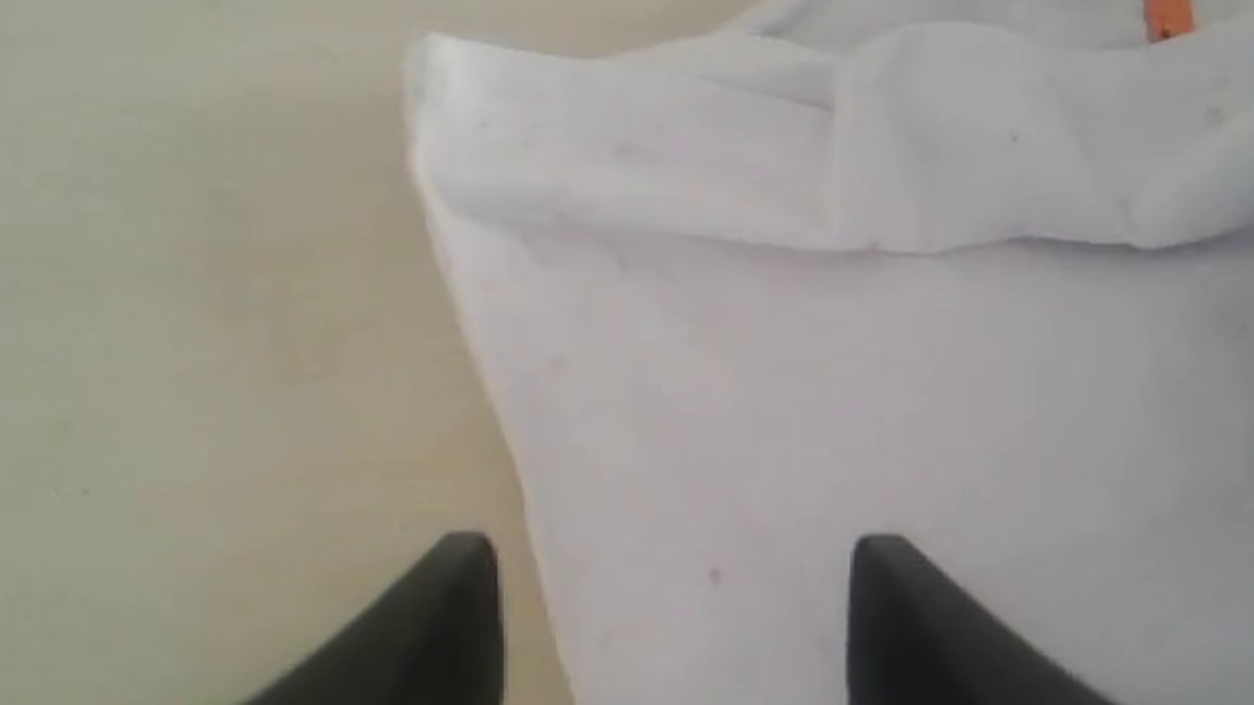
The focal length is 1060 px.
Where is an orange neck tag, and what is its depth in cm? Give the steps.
Location: (1166, 18)
Opposite edges: (1142, 16), (1196, 16)
Size in pixels = 1196 - 1142 = 54 px
True size ≈ 1.7 cm
Distance from the camera = focal length · true size / size in pixels = 1060 · 1.7 / 54 = 33.4 cm
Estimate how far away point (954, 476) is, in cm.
29.1
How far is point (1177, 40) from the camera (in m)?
0.331
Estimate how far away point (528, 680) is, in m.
0.271
